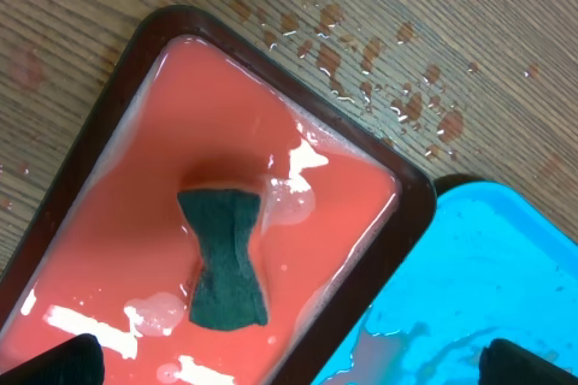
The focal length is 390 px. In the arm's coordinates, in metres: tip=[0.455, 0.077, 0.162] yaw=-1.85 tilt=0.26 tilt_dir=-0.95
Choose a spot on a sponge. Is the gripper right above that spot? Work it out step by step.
Sponge: at (220, 211)
Going straight down, the gripper lands at: (252, 216)
Gap right in the image: about -0.018 m
Gap up in the image: about 0.003 m
Image right, in the arm's axes = (cos(yaw), sin(yaw)) = (cos(-1.85), sin(-1.85)) = (-0.276, -0.961)
Image up, in the arm's axes = (-sin(yaw), cos(yaw)) = (0.961, -0.276)
Move = gap right * image right + gap up * image up = -0.018 * (-0.276, -0.961) + 0.003 * (0.961, -0.276) = (0.008, 0.016) m
New position = tip + move = (0.455, 0.077) + (0.008, 0.016) = (0.463, 0.093) m
Distance to move = sqrt(0.008^2 + 0.016^2) = 0.018 m
Lined up (within 0.02 m)? 0.018 < 0.02, so yes
